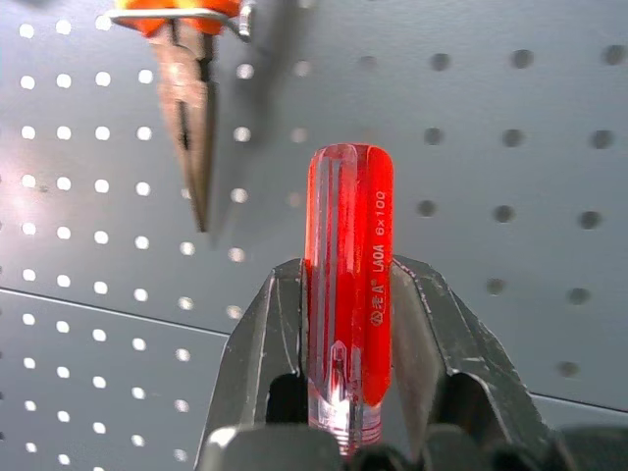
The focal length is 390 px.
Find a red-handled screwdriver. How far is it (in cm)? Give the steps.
Pixel: (347, 286)
Edge pixels: (345, 450), (350, 143)
Size in the image = √((350 - 345)² + (450 - 143)²) = 307 px
Actual size ≈ 7.6 cm
Distance = focal length · actual size / size in the image = 390 · 7.6 / 307 = 9.7 cm
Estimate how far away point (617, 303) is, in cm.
13.1
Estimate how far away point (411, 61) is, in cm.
13.9
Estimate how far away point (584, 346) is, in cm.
13.5
